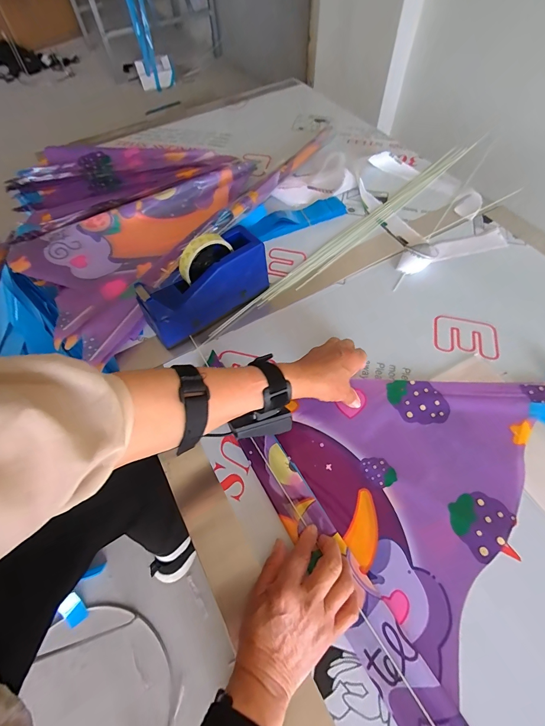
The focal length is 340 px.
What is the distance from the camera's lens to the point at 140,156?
2.570ft

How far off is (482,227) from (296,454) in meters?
0.572

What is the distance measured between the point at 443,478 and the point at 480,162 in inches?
28.93

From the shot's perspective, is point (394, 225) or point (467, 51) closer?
point (394, 225)

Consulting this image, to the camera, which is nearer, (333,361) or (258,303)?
(333,361)

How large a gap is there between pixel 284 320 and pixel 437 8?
4.361 feet

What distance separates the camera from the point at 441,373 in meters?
0.484

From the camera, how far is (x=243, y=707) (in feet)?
0.897

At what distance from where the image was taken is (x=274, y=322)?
542 millimetres

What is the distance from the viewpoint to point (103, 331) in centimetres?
52.1

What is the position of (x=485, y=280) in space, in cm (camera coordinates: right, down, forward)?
(36.4, -14.1, 57.5)

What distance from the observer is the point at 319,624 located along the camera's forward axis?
12.35 inches

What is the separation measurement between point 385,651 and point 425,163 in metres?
0.923

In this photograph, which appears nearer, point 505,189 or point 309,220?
point 309,220

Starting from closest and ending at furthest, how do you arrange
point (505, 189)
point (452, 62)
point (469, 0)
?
point (505, 189) → point (469, 0) → point (452, 62)

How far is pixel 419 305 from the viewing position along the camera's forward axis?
0.553m

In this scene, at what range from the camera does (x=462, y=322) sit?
534 millimetres

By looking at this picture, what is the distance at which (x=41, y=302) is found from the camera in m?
0.690

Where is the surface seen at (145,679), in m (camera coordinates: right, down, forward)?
(-0.250, 0.624, 0.657)

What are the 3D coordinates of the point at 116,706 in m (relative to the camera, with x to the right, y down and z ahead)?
(-0.296, 0.654, 0.632)

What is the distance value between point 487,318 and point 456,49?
123.3 centimetres

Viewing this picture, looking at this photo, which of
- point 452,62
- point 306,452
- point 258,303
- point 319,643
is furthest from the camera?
point 452,62

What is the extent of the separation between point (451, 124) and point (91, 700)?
2.037 m
